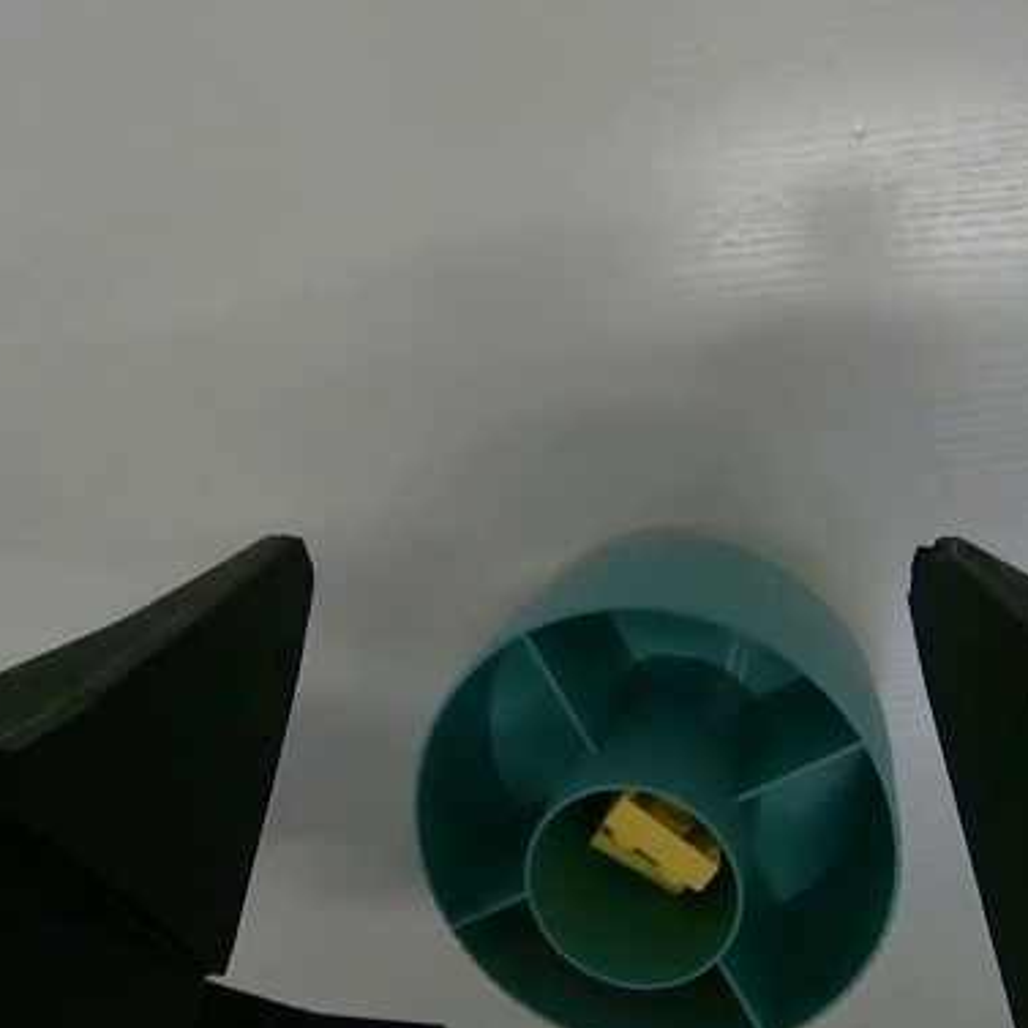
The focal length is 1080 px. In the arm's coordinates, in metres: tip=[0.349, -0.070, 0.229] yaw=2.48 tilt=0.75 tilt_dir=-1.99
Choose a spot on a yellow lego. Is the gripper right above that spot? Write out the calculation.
Yellow lego: at (647, 830)
Going straight down, the gripper lands at: (760, 371)
Offset right in the picture ≈ -0.018 m
Offset up in the picture ≈ -0.112 m
Picture right, in the arm's axes = (cos(yaw), sin(yaw)) = (cos(2.48), sin(2.48)) = (-0.789, 0.614)
Picture up, in the arm's axes = (-sin(yaw), cos(yaw)) = (-0.614, -0.789)
Move = offset right · picture right + offset up · picture up = -0.018 · (-0.789, 0.614) + (-0.112) · (-0.614, -0.789) = (0.083, 0.077) m
Goal = tip + move = (0.349, -0.070) + (0.083, 0.077) = (0.432, 0.007) m
Distance to move = √(0.083² + 0.077²) = 0.113 m
Lined up (within 0.02 m)? 0.113 ≥ 0.02, so no
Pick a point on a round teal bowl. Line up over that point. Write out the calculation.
Round teal bowl: at (677, 672)
Going straight down, the gripper lands at: (760, 371)
Offset right in the picture ≈ -0.025 m
Offset up in the picture ≈ -0.103 m
Picture right, in the arm's axes = (cos(yaw), sin(yaw)) = (cos(2.48), sin(2.48)) = (-0.789, 0.614)
Picture up, in the arm's axes = (-sin(yaw), cos(yaw)) = (-0.614, -0.789)
Move = offset right · picture right + offset up · picture up = -0.025 · (-0.789, 0.614) + (-0.103) · (-0.614, -0.789) = (0.083, 0.066) m
Goal = tip + move = (0.349, -0.070) + (0.083, 0.066) = (0.432, -0.004) m
Distance to move = √(0.083² + 0.066²) = 0.106 m
Already lined up (within 0.02 m)? 0.106 ≥ 0.02, so no
